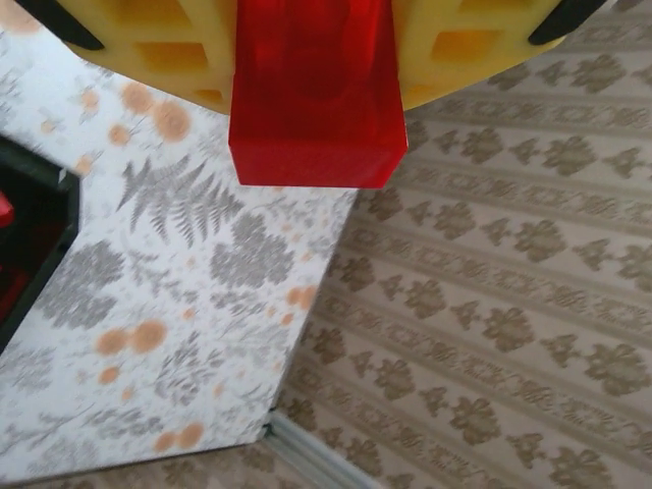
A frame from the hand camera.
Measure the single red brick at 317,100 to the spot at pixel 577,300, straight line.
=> 23.8 in
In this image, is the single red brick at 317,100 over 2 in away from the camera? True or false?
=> True
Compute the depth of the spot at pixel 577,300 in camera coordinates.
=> 21.6 in
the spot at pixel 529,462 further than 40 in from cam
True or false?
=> False
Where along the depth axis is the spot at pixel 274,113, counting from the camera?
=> 2.8 in
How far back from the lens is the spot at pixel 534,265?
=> 23.2 in
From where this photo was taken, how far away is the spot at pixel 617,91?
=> 23.4 in
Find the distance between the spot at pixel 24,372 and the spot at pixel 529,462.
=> 23.6 in
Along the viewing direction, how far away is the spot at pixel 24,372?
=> 14.1 in
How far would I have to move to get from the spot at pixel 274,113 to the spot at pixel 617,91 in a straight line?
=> 28.5 in
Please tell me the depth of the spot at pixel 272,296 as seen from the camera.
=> 23.5 in
